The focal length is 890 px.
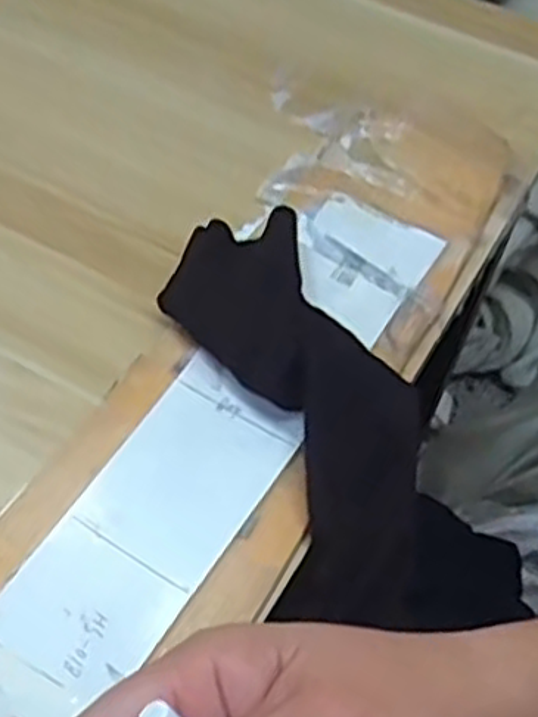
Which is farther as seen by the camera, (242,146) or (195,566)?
(242,146)

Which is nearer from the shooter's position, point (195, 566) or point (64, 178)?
point (195, 566)

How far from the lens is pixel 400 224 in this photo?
0.553m

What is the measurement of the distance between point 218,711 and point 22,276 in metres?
0.359

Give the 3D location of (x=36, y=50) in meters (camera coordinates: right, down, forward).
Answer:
(-0.159, -0.204, 0.634)

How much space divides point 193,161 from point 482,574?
307 millimetres

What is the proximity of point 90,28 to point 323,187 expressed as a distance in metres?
0.215

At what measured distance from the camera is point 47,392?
1.566ft

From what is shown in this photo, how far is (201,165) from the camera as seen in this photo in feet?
1.893

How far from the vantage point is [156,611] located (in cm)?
39.9

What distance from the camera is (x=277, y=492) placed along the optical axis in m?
0.438

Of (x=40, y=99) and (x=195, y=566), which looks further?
(x=40, y=99)

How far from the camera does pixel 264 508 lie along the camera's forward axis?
43.4 centimetres

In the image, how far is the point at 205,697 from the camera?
0.716ft

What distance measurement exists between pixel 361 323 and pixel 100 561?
0.638 ft

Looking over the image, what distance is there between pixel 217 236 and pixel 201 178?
0.064 m

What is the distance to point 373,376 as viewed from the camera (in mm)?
483

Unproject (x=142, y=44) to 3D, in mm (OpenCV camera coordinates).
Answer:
(-88, -208, 642)

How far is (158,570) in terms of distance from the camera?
412mm

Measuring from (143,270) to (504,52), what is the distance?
298mm

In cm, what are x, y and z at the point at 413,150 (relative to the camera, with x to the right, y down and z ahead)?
(8.7, -12.5, 59.3)
